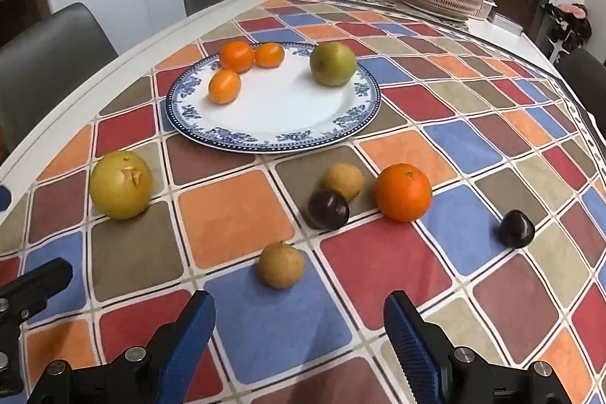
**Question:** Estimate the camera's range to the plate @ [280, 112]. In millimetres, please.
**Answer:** 265 millimetres

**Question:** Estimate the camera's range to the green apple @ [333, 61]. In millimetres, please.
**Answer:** 265 millimetres

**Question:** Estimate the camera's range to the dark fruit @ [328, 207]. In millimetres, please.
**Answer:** 178 millimetres

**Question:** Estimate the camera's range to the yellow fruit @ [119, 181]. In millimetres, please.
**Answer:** 164 millimetres

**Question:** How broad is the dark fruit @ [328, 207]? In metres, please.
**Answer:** 0.026 metres

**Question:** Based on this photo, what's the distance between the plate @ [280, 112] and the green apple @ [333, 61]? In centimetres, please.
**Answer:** 7.6 centimetres

